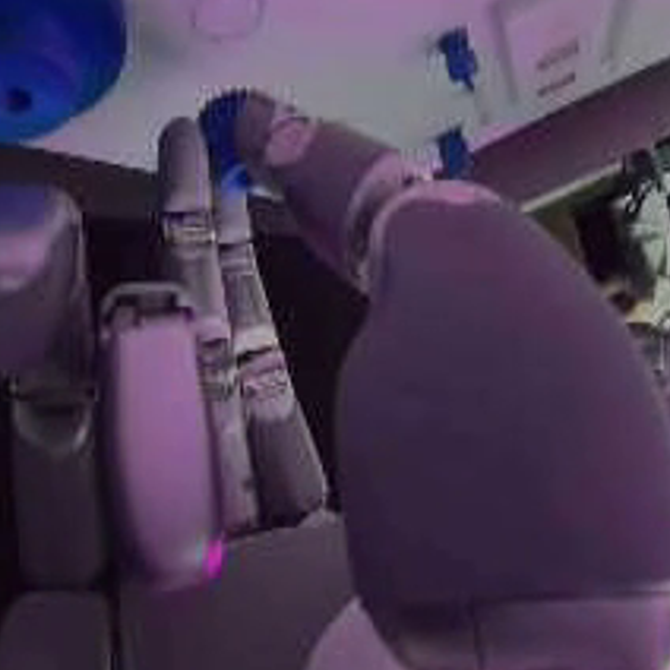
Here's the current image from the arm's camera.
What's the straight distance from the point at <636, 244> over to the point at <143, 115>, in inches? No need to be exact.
80 inches.

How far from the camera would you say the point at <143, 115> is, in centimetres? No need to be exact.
15 centimetres.

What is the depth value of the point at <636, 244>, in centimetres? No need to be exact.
159 centimetres.

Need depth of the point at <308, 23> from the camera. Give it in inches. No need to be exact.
5 inches.

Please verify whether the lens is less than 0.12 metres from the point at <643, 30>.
No.

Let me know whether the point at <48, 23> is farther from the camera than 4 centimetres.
Yes.

